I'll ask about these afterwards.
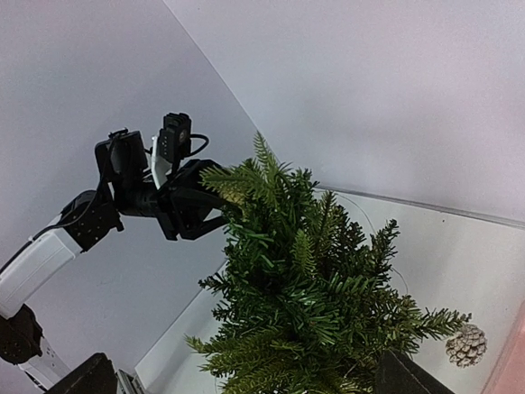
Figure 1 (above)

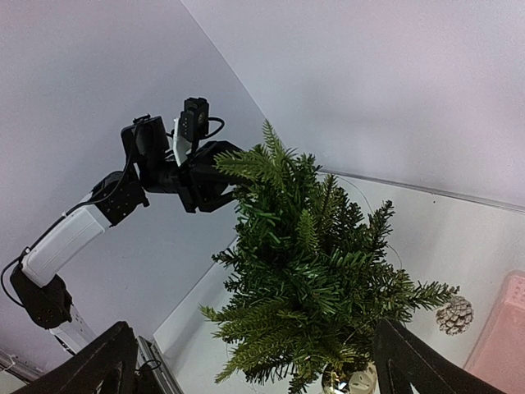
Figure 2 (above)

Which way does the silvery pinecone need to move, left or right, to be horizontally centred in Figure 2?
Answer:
Left.
